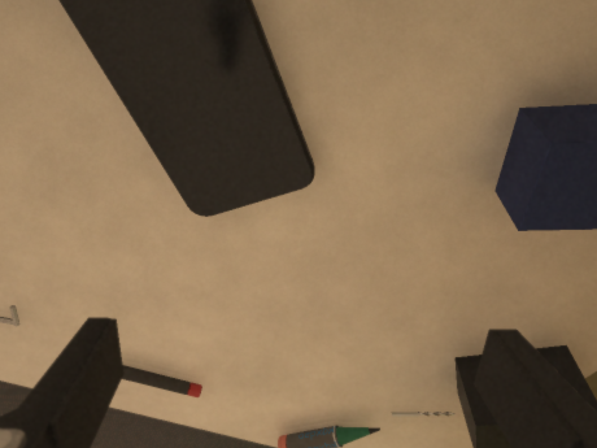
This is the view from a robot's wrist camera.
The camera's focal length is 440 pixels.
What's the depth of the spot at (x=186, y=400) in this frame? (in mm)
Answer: 372
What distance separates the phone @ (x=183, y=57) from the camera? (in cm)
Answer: 18.7
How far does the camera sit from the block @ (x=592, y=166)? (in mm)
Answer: 189
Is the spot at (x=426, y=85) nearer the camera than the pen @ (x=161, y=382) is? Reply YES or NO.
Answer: YES.
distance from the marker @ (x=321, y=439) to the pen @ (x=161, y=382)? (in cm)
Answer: 14.9
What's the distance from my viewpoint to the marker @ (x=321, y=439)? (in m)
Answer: 0.380
